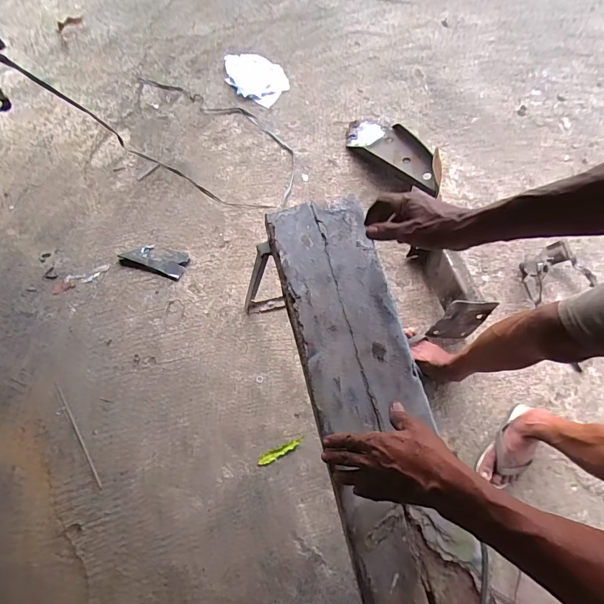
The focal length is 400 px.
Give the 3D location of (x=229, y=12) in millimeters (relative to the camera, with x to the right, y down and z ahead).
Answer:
(-255, -1019, 1405)

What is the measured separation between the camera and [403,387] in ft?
1.895

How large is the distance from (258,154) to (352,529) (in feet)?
3.422

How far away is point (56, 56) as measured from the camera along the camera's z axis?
4.291 ft

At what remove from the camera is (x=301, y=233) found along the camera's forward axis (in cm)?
64.5

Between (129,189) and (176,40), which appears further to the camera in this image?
(176,40)

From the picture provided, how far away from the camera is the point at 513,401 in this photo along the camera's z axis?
1.072 m

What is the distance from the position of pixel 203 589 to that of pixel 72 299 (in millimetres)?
774

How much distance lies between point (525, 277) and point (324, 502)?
32.18 inches

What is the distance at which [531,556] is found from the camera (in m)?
0.326

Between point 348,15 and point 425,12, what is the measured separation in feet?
1.162

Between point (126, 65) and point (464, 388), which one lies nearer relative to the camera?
point (464, 388)

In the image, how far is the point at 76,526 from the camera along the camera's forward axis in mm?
904

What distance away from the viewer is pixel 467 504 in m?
0.373

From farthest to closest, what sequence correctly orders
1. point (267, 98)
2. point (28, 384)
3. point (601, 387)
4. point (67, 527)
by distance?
point (267, 98), point (601, 387), point (28, 384), point (67, 527)

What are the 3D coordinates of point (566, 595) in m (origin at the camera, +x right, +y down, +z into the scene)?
(0.203, 0.225, 0.306)

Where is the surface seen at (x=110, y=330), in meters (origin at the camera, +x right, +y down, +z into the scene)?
(-0.501, 0.075, 1.042)

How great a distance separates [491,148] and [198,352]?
1173 millimetres

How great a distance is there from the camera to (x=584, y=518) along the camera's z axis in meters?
1.006

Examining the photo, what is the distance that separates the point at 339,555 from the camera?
2.926 ft

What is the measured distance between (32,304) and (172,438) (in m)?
0.529

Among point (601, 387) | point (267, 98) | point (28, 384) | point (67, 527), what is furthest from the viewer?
point (267, 98)

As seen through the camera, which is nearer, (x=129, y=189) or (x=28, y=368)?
(x=28, y=368)
